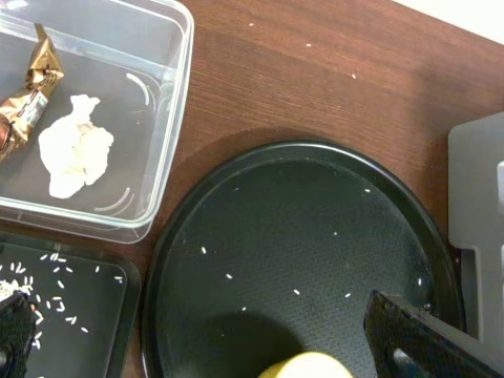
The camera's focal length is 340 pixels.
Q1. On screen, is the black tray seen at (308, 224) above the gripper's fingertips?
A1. Yep.

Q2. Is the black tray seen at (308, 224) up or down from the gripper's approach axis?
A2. Go down.

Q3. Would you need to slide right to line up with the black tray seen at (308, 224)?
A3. Yep

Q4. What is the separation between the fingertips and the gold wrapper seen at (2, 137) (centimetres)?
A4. Around 27 cm, I'd say.

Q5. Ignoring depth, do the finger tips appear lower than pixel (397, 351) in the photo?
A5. Nope.

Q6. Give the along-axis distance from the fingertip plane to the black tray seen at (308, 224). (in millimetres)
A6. Looks like 253 mm.

